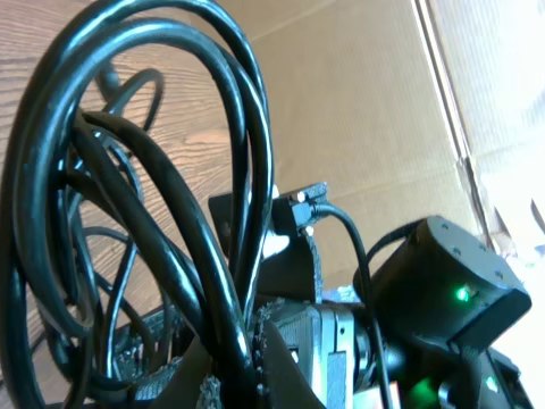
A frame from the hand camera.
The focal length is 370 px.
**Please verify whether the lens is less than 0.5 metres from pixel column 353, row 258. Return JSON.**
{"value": false}

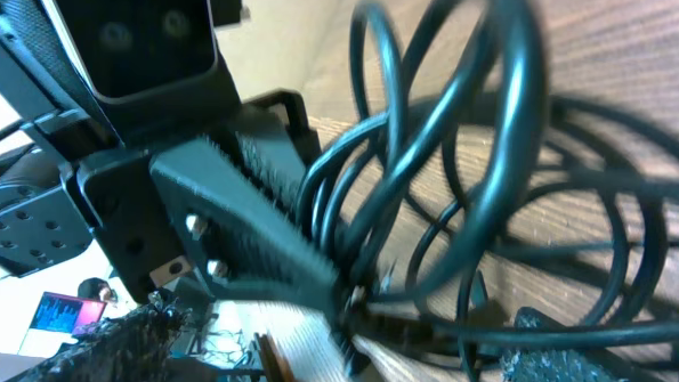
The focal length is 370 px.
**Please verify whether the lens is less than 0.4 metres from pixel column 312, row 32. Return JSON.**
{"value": false}

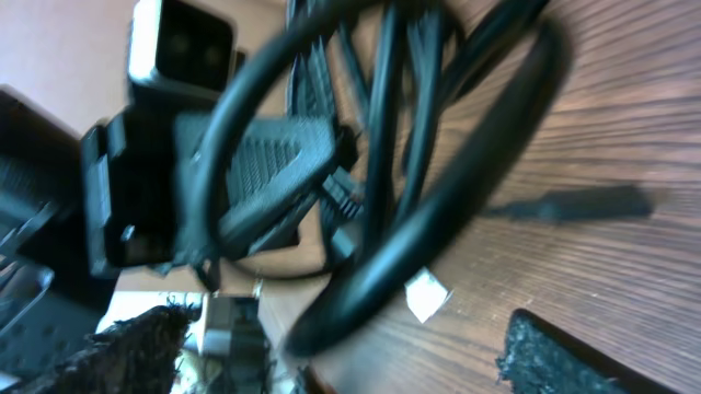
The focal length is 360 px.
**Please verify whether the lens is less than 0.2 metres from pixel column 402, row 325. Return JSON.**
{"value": false}

